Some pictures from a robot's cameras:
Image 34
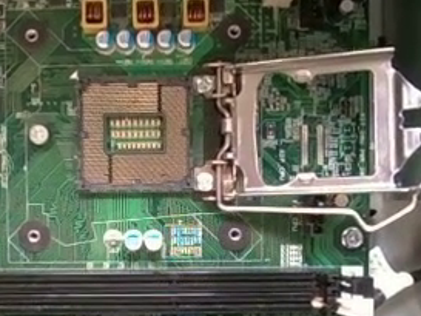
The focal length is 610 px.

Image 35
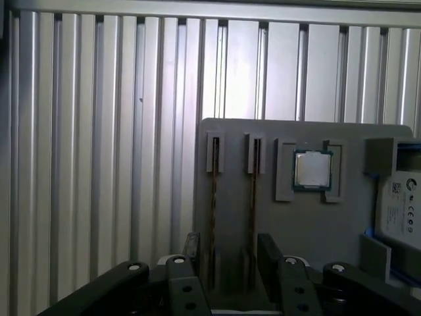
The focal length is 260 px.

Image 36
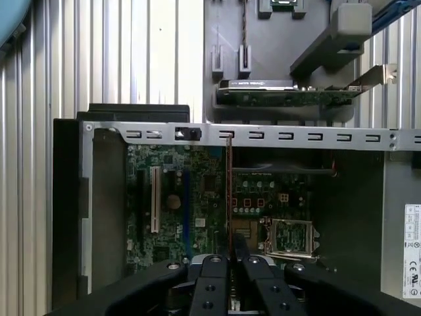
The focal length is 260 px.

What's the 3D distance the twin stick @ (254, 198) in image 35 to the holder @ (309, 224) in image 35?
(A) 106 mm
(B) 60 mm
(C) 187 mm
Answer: (B) 60 mm
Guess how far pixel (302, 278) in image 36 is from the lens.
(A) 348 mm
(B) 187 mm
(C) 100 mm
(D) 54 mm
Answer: (C) 100 mm
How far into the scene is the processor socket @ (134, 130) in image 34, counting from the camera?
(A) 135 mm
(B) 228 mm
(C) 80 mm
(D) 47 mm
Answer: (B) 228 mm
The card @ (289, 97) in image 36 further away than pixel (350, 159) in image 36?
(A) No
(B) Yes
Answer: (B) Yes
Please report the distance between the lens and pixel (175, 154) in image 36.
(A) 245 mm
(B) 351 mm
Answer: (B) 351 mm
